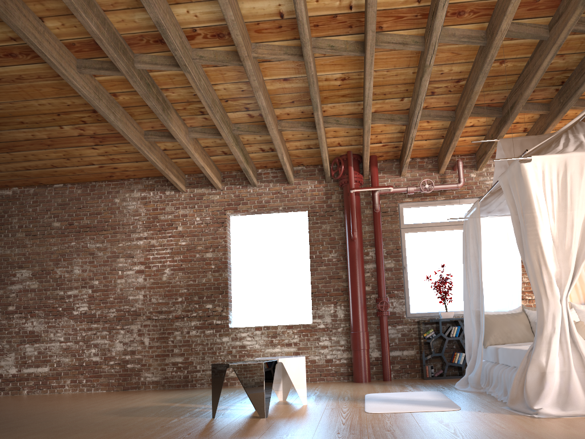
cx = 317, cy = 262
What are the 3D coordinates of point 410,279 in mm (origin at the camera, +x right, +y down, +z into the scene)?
(1428, 247, 7741)

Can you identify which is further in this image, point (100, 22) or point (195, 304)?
point (195, 304)

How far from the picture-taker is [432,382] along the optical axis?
6.81 meters

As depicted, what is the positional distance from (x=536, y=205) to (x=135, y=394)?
18.9 ft

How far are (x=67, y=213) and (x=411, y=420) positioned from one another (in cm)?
676

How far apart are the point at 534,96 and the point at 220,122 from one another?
382cm

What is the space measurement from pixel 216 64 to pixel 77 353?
522 cm

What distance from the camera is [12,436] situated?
4.12m

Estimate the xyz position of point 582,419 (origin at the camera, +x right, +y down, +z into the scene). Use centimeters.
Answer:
(194, 114, 367)

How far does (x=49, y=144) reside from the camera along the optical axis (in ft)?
22.5

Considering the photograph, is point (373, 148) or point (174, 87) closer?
point (174, 87)

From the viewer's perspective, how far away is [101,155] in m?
7.27

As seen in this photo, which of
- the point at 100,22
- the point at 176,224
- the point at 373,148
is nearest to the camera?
the point at 100,22

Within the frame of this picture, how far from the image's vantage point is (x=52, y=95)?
566 cm

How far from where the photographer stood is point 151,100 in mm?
5351

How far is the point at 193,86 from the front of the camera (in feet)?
16.8

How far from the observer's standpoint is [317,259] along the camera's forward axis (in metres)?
7.80

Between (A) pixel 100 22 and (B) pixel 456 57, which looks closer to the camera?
(A) pixel 100 22

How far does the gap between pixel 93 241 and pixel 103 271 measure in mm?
526

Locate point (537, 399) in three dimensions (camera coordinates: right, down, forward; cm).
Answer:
(170, 105, 389)

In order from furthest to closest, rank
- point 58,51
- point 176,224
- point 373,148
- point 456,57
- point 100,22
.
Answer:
point 176,224
point 373,148
point 456,57
point 58,51
point 100,22

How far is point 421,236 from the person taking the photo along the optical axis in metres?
7.82

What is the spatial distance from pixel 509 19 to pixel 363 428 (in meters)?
3.60
